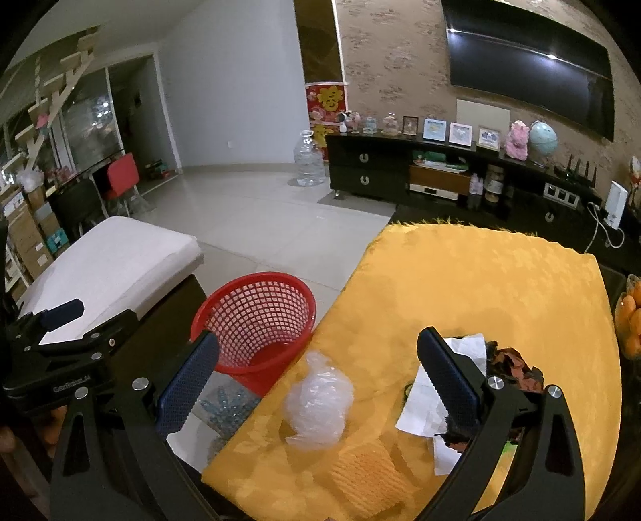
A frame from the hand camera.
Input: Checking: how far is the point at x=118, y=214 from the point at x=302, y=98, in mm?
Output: Approximately 2164 mm
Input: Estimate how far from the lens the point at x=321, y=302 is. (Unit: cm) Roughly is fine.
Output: Approximately 93 cm
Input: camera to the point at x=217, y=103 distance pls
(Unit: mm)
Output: Approximately 2119 mm
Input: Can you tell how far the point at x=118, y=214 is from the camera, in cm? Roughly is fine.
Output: Approximately 194 cm
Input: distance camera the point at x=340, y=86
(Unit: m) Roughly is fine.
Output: Approximately 1.47 m
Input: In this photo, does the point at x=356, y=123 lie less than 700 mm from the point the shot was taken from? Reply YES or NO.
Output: NO
